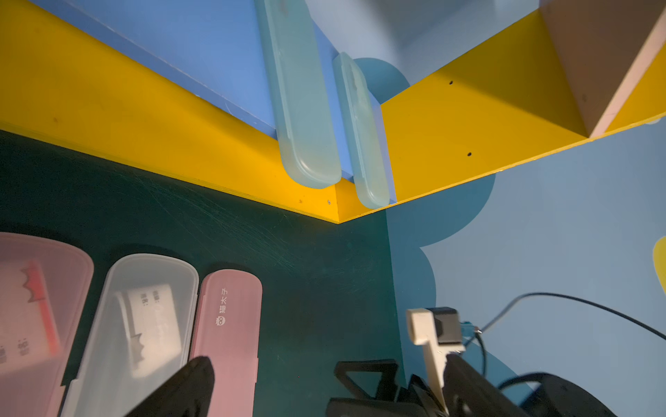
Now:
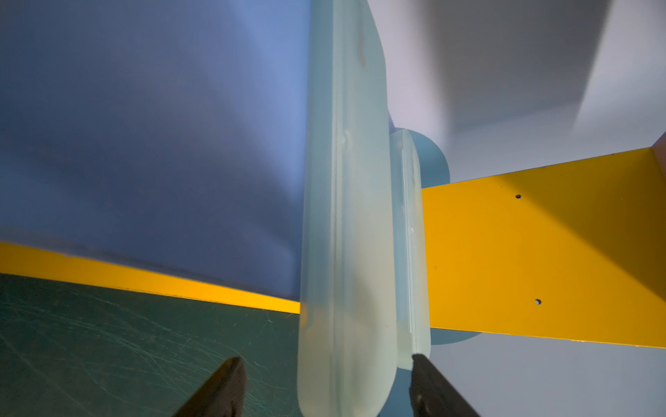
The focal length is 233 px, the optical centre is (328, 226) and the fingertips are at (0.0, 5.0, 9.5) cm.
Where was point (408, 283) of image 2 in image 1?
[356, 147]
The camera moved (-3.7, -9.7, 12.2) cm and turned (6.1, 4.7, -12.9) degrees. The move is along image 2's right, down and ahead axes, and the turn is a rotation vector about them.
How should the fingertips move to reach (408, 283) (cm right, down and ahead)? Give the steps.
Match in image 1: (356, 147)
Lens distortion: small, but non-square pixels can throw off triangulation
Depth ≈ 19.3 cm
Right of the camera ≈ 6.6 cm
Down from the camera ≈ 4.4 cm
From the fingertips = (right, down, depth) - fingertips = (6.6, 4.4, 19.3) - (0.0, 5.0, 9.5) = (6.6, -0.6, 9.8) cm
If I closed now, would that point be between the fingertips? no
